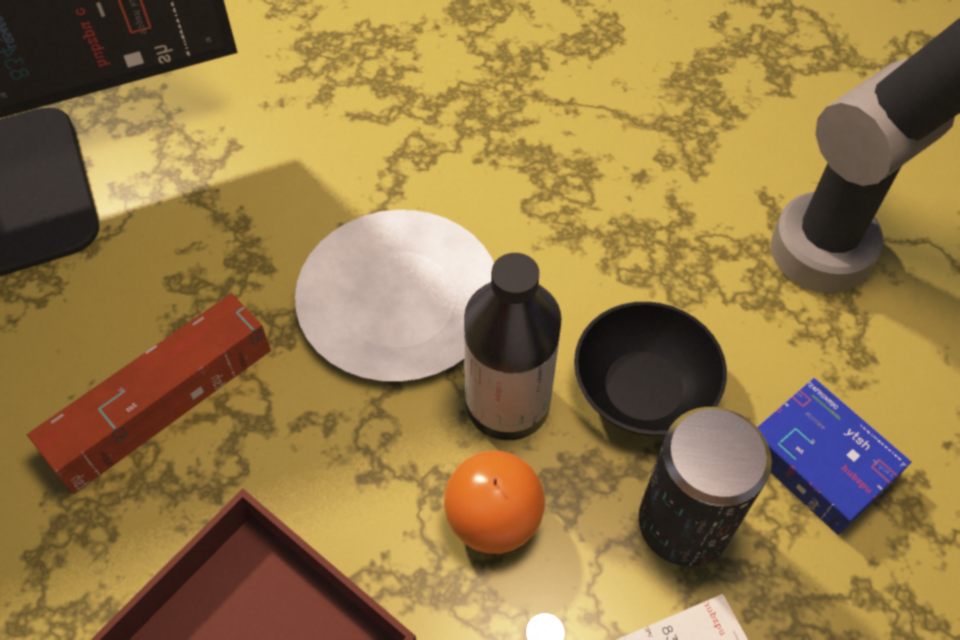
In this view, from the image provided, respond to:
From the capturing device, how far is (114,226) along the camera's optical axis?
86.2 cm

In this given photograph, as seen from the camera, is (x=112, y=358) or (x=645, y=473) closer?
(x=645, y=473)

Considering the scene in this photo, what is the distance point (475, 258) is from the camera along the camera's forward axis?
83.0 cm

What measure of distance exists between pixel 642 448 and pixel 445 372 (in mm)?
161

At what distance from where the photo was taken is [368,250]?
0.840 m

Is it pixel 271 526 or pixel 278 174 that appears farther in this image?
pixel 278 174

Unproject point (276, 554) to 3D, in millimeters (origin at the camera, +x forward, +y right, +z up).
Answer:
(708, -142, -164)

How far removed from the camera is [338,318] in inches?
31.74

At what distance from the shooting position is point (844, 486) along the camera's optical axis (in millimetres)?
707

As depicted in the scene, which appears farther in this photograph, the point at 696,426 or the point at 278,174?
the point at 278,174

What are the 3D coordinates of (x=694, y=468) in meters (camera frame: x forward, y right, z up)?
(0.615, 0.130, -0.090)

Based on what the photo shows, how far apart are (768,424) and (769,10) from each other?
475mm

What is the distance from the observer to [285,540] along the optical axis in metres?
0.701

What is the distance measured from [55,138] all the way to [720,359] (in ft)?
1.984

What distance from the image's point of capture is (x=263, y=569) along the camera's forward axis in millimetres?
702

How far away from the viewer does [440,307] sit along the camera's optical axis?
815 mm

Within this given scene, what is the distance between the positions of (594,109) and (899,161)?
12.40 inches
